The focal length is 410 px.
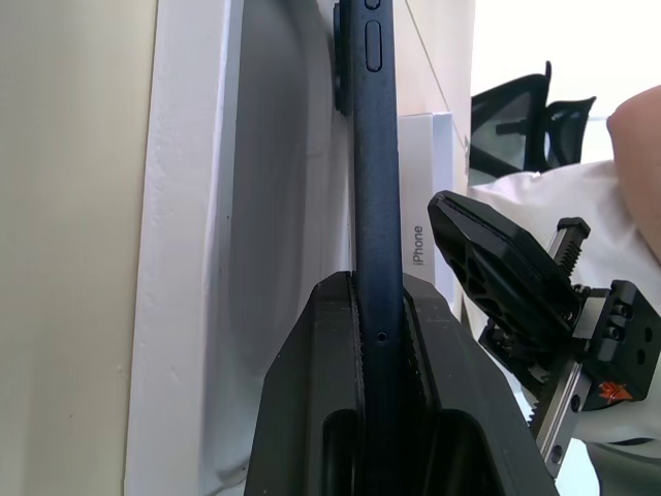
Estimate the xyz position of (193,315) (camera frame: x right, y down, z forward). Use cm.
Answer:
(-2.8, 1.4, 8.4)

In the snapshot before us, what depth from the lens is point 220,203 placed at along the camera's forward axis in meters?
0.084

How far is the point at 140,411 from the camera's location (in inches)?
3.42

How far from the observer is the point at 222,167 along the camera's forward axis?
85 mm

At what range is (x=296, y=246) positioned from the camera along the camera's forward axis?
0.137 m

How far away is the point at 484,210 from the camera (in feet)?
0.472

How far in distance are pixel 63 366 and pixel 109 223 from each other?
0.030 m

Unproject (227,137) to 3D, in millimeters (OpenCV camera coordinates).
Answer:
(-22, -24, 86)

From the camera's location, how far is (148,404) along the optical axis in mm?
87

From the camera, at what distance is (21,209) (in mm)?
71

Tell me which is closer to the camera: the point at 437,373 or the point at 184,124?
the point at 437,373

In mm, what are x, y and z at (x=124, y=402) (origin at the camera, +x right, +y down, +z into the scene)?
(-46, 34, 89)

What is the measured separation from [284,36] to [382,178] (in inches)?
2.38

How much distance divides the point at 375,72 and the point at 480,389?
0.219 ft

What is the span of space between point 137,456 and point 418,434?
6.3cm

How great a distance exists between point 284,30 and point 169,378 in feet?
0.317

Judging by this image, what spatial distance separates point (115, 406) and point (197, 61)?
76 millimetres

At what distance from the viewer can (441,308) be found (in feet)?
0.249

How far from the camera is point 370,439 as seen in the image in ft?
0.232

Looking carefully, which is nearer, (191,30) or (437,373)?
(437,373)
